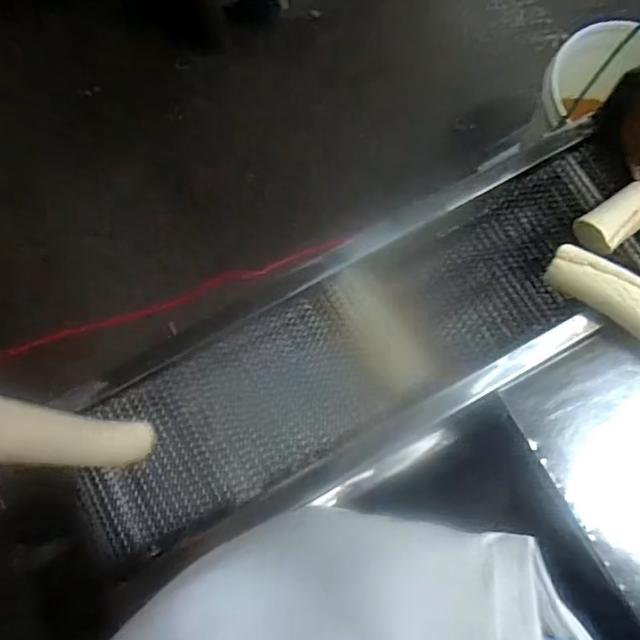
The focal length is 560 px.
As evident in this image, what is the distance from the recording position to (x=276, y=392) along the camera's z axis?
1.935 ft

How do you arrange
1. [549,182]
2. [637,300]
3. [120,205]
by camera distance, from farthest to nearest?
[120,205] > [549,182] > [637,300]

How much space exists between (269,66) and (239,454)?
1502 mm

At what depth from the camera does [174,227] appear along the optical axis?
6.164 feet

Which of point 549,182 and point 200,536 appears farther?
point 549,182

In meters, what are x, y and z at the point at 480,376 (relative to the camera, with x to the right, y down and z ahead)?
(0.170, 0.061, 0.583)

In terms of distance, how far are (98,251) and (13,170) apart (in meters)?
0.309

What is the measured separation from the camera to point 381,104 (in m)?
1.898

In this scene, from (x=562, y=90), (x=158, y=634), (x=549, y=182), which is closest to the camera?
(x=158, y=634)

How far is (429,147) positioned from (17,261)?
1.329 m

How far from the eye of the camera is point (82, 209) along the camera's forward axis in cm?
168.0

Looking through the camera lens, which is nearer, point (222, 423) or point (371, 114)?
point (222, 423)

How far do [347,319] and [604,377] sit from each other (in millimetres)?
273

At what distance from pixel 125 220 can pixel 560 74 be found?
4.156 ft

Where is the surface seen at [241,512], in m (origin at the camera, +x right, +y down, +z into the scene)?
(-0.081, 0.198, 0.556)

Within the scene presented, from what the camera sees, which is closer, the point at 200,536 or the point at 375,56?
the point at 200,536

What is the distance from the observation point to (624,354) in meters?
0.560

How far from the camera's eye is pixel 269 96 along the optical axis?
1815mm

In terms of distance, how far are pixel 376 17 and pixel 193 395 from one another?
5.235 feet

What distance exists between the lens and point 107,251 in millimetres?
1781

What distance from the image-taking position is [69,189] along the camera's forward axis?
1.637 m

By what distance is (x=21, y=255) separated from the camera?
157.9 centimetres

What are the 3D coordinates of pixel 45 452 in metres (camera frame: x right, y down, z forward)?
(-0.199, 0.097, 0.399)
